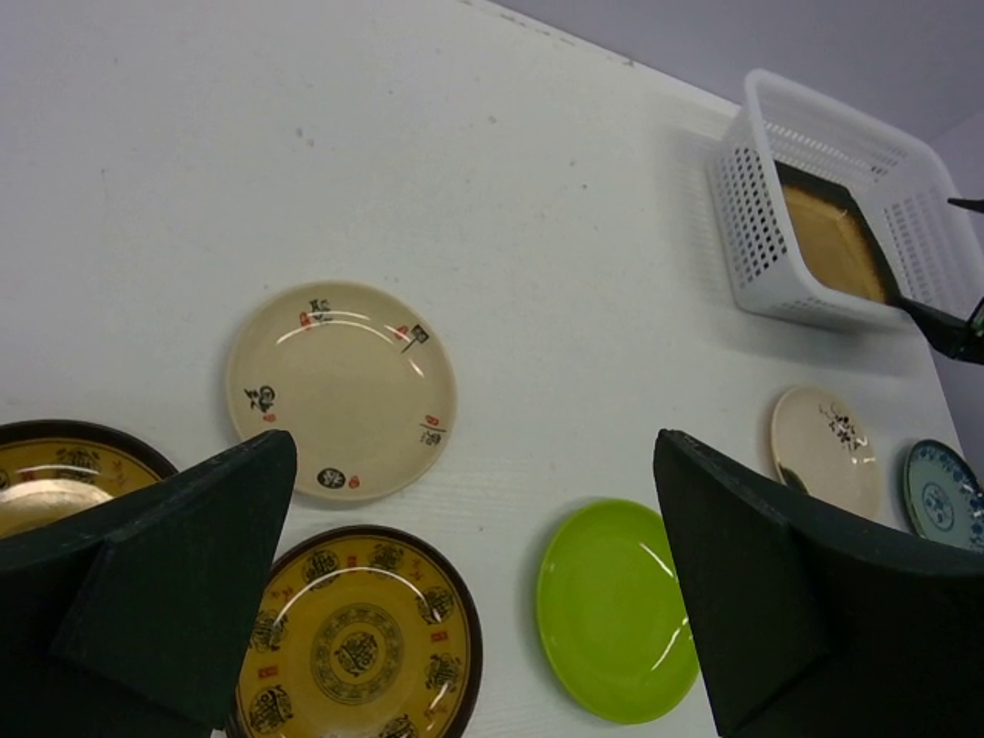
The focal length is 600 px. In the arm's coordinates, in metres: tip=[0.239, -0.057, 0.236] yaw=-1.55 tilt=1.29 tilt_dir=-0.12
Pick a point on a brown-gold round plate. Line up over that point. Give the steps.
Brown-gold round plate: pixel (366, 631)
Spot straight below the gripper: (310, 540)
Error right in the image: about 0.040 m
Error up in the image: about -0.050 m
Image right, in the arm's axes = (cos(yaw), sin(yaw)) = (cos(-1.55), sin(-1.55)) = (0.021, -1.000)
Image up, in the arm's axes = (-sin(yaw), cos(yaw)) = (1.000, 0.021)
Move = error right * image right + error up * image up = 0.040 * (0.021, -1.000) + (-0.050) * (1.000, 0.021) = (-0.049, -0.041) m
Target = tip + move = (0.239, -0.057) + (-0.049, -0.041) = (0.190, -0.098) m
Length of the move = sqrt((-0.049)^2 + (-0.041)^2) = 0.064 m
Already lined up (within 0.02 m)? 0.064 >= 0.02, so no
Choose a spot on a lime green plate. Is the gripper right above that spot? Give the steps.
Lime green plate: pixel (612, 623)
Spot straight below the gripper: (310, 540)
Error right in the image: about 0.218 m
Error up in the image: about -0.048 m
Image right, in the arm's axes = (cos(yaw), sin(yaw)) = (cos(-1.55), sin(-1.55)) = (0.021, -1.000)
Image up, in the arm's axes = (-sin(yaw), cos(yaw)) = (1.000, 0.021)
Move = error right * image right + error up * image up = 0.218 * (0.021, -1.000) + (-0.048) * (1.000, 0.021) = (-0.043, -0.219) m
Target = tip + move = (0.239, -0.057) + (-0.043, -0.219) = (0.196, -0.276) m
Length of the move = sqrt((-0.043)^2 + (-0.219)^2) = 0.223 m
Lined up (within 0.02 m)? 0.223 >= 0.02, so no
